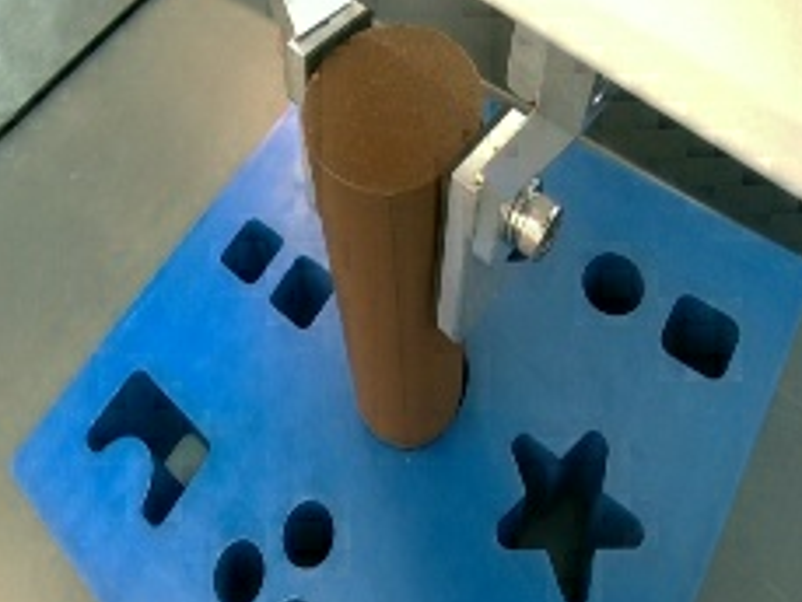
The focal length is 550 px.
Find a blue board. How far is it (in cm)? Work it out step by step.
Position in the image: (656, 334)
Edges: (101, 353), (700, 580)
Size in the image = √((700 - 101)² + (580 - 353)²) = 641 px
True size ≈ 23.6 cm
Depth = focal length × true size / size in the image = 550 × 23.6 / 641 = 20.2 cm
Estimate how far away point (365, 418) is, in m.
0.195
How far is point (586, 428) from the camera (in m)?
0.191
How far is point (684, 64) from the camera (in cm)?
6.6
